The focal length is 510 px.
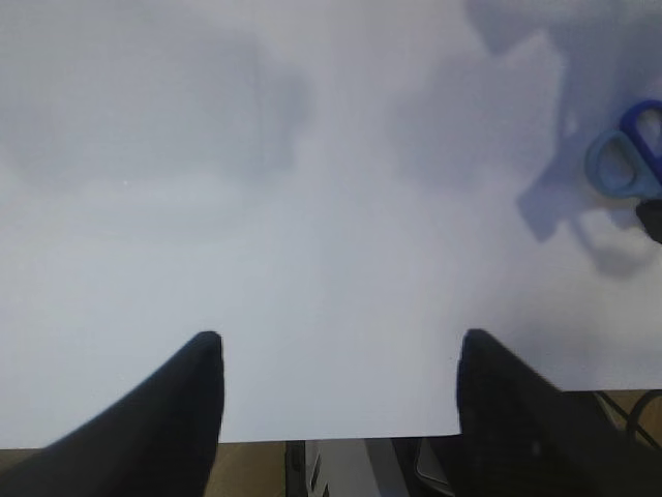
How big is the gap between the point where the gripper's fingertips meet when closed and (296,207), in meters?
0.121

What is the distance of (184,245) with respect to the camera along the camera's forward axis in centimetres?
23.2

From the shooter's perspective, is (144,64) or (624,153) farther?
(624,153)

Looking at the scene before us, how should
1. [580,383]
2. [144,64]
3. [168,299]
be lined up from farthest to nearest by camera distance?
[580,383] → [168,299] → [144,64]

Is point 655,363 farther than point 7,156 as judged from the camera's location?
Yes

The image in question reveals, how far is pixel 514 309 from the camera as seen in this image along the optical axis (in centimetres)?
25.2

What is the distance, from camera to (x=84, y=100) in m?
0.214

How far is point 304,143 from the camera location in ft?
0.744

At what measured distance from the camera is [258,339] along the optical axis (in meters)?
0.243

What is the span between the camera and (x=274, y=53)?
21.7 cm

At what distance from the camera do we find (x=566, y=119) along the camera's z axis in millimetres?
234

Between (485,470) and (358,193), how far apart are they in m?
0.148

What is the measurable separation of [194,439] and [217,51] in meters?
0.165

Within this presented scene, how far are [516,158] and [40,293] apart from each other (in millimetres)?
224

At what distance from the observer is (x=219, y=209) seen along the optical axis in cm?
23.0

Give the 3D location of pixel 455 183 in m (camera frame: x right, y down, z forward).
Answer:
(0.058, -0.022, 0.236)

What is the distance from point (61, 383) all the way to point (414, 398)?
0.553ft

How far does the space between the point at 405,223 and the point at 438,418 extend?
10.3 cm

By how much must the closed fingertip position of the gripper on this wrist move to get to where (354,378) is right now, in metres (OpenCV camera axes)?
(0.009, 0.041, 0.131)

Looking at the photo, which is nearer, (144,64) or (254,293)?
(144,64)

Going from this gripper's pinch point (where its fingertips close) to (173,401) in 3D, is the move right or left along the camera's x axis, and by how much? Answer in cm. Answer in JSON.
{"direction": "left", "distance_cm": 2.9}

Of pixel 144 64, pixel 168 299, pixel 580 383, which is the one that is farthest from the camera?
pixel 580 383

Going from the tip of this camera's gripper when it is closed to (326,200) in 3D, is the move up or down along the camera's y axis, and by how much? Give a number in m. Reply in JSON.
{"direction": "up", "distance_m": 0.046}

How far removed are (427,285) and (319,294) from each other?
0.173 feet

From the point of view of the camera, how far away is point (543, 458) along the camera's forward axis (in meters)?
0.077

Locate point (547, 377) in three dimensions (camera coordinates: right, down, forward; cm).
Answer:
(11.1, 7.5, 26.3)

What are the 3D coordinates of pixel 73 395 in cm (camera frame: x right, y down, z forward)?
(-12.1, 7.7, 24.1)
